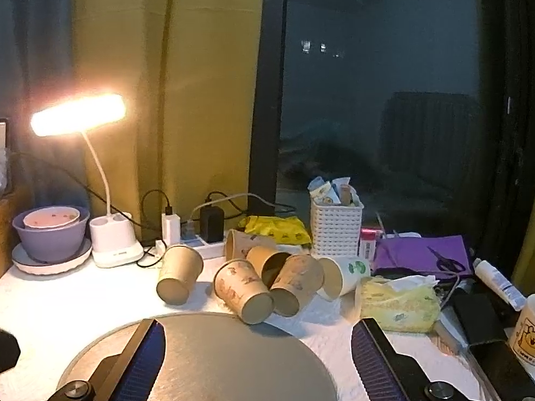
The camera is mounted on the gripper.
- how big is the brown paper cups lengthwise
Give it in inches. Number only.
= 3.9
- In this image, which is closer: the brown paper cups or the round grey mat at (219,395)?
= round grey mat
- Hey, how wide's the brown paper cups, in inches? Number only.
= 2.5
- I want to know how far the lit white desk lamp is from the camera. Give it in inches. Number only.
= 17.4
- Please tell me the depth of the white woven basket as seen from the camera. Give it in inches. Number only.
= 25.6
- Could you figure out which of the white plate and the yellow-green tissue pack is farther away?
= white plate
